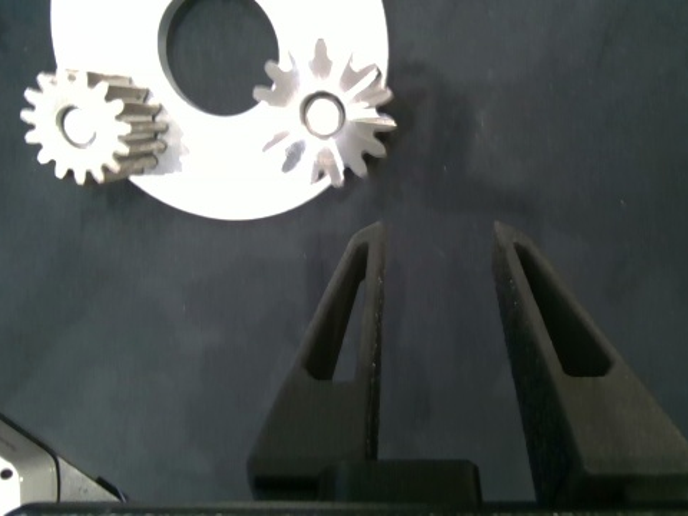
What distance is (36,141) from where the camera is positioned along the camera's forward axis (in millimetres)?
185

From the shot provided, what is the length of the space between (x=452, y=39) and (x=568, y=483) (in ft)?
0.55

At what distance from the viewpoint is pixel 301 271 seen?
0.728 feet

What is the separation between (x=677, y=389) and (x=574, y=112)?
0.14 metres

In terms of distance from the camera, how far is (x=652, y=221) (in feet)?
0.62

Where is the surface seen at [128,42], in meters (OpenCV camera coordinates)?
(-0.086, -0.087, 0.196)

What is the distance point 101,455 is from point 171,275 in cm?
12.1

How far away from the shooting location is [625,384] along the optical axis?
6.9 cm

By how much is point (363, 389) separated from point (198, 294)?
17.6 centimetres

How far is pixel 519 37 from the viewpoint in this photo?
17.7cm

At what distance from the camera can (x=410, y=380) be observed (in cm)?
22.9

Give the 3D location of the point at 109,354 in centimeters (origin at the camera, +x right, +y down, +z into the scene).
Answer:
(-12.0, 5.0, 25.3)

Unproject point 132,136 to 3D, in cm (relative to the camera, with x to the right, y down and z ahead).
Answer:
(-8.0, -4.6, 18.6)

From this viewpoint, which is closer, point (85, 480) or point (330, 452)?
point (330, 452)

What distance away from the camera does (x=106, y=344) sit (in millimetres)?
252

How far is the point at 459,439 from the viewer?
0.769 ft

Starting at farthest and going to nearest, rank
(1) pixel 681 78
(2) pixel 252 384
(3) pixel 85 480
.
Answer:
1. (3) pixel 85 480
2. (2) pixel 252 384
3. (1) pixel 681 78

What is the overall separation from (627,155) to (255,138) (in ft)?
0.51

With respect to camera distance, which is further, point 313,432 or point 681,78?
point 681,78

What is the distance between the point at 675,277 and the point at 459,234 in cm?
9.9

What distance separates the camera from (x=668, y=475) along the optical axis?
0.06 m

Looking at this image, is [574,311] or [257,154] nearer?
[574,311]

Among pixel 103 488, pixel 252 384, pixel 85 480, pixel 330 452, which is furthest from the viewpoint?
pixel 85 480
